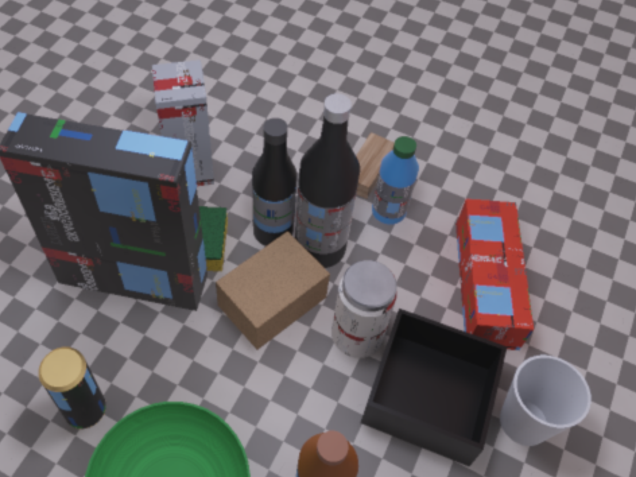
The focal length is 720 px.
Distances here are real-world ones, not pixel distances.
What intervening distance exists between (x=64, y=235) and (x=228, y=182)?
304mm

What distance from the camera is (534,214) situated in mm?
1113

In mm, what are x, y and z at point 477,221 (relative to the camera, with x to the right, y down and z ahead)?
(220, -24, 1019)

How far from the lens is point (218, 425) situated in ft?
2.835

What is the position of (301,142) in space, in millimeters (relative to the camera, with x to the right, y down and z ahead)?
(-28, -156, 1163)

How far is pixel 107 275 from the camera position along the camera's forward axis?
0.947 metres

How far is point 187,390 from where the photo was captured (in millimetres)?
927

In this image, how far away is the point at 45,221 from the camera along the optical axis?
2.812 ft

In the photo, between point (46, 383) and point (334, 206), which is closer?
point (46, 383)

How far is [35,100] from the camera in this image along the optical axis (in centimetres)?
117.8

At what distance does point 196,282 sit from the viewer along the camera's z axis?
94.4 cm

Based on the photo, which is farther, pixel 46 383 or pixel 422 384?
pixel 422 384

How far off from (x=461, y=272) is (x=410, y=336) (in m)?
0.130

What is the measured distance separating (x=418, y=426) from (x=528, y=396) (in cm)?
16.9

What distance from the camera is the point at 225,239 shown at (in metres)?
1.045

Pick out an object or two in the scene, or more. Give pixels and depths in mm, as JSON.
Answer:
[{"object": "jar", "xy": [363, 307], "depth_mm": 851}, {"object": "box", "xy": [272, 290], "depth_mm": 937}, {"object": "can", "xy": [72, 387], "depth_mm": 784}, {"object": "bottle", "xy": [328, 186], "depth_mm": 878}]

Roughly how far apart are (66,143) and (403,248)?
514 millimetres
